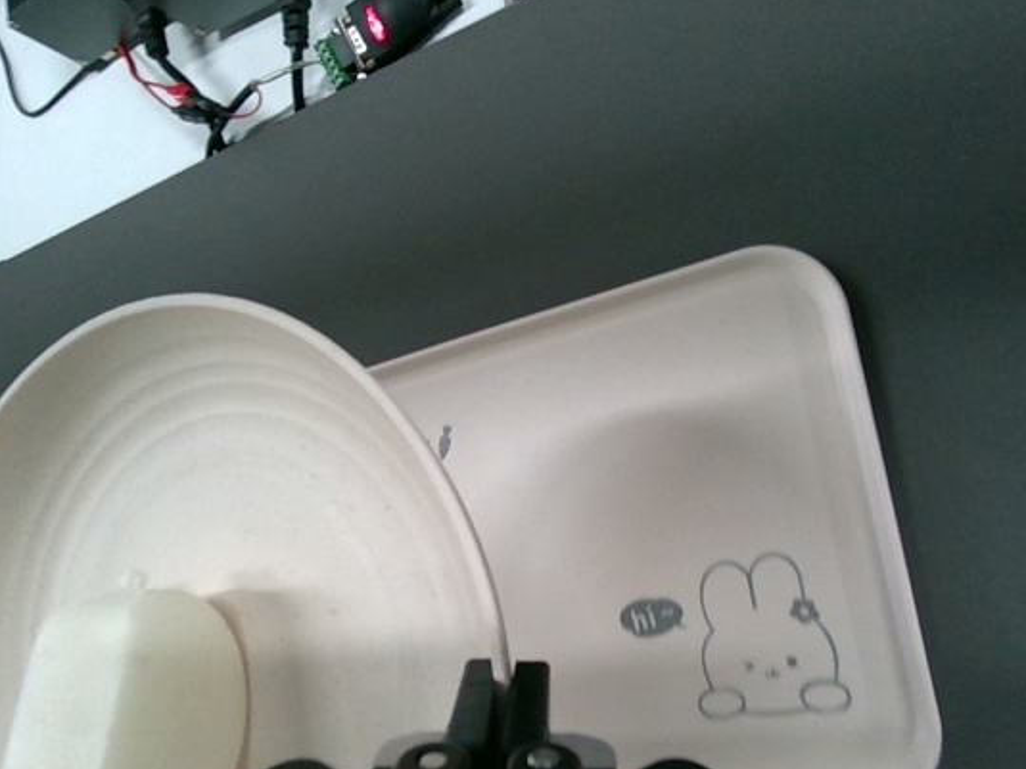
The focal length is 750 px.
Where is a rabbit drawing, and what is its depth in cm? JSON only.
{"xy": [760, 645], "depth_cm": 28.8}
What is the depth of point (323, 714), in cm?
18.3
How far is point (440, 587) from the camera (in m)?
0.173
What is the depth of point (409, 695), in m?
0.175
